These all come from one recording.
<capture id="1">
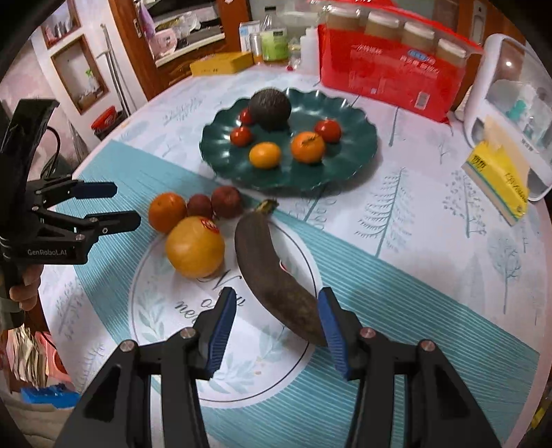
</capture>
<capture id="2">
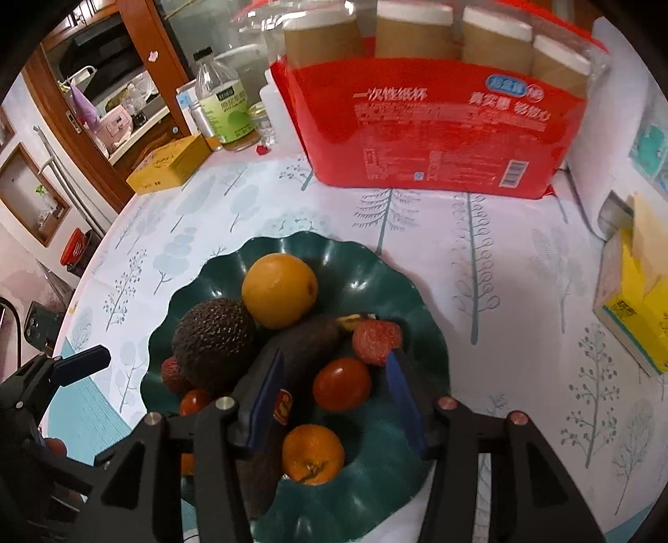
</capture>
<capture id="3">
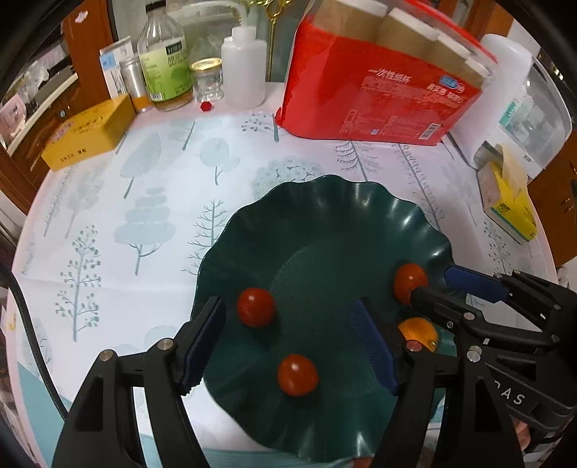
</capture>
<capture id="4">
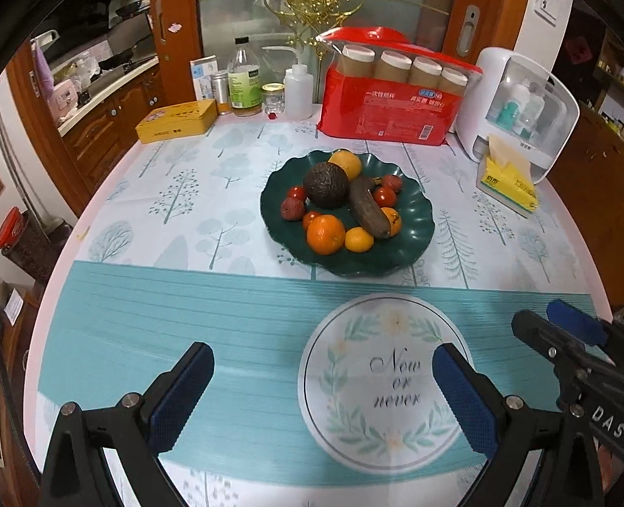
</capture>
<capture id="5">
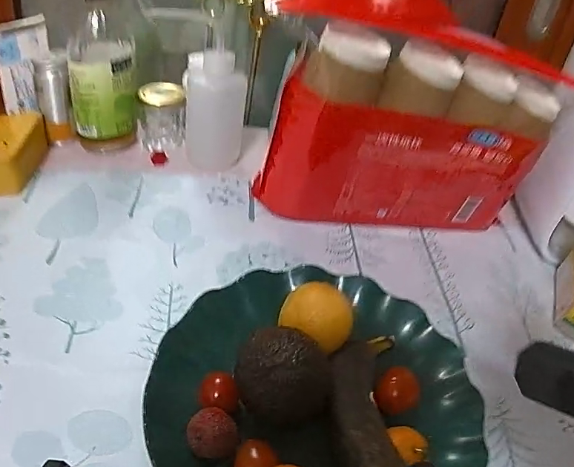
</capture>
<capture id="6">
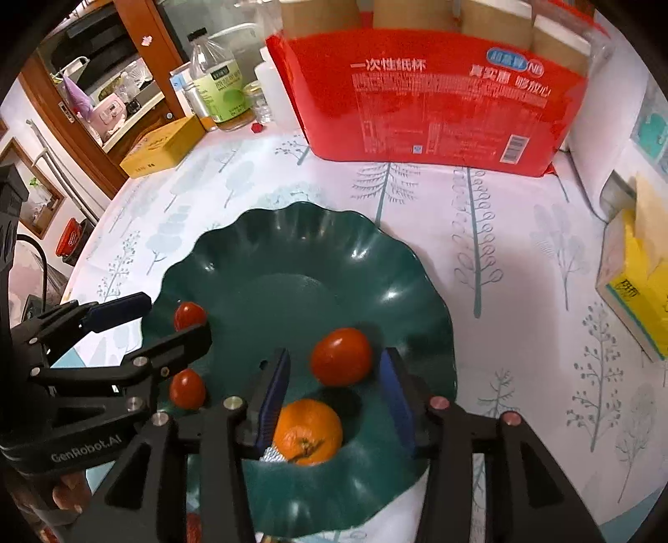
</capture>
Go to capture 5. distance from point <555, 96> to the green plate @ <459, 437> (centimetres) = 34.6
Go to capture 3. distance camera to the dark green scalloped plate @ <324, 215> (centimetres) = 19.5
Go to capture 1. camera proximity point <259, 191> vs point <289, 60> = point <259, 191>
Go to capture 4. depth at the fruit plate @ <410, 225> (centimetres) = 34.9
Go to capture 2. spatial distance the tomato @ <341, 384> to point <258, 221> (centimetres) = 19.9
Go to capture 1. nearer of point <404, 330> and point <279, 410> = point <279, 410>
